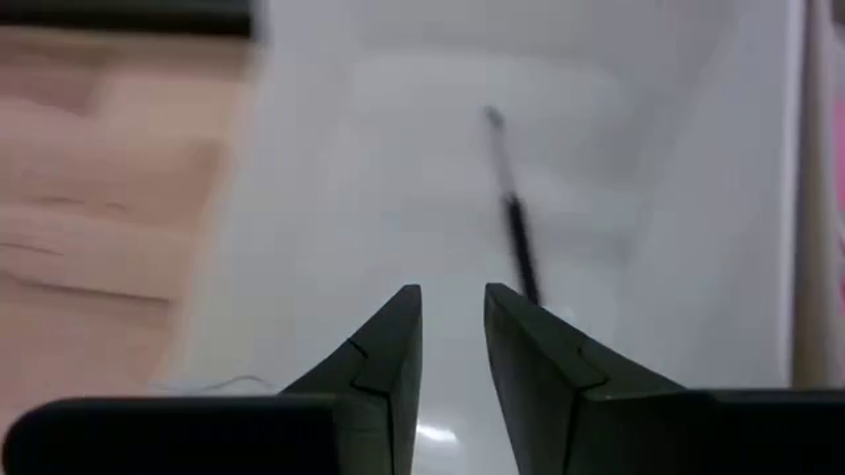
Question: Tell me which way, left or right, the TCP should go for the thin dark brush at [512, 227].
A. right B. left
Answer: A. right

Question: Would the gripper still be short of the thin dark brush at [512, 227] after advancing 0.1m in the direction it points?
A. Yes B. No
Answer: B. No

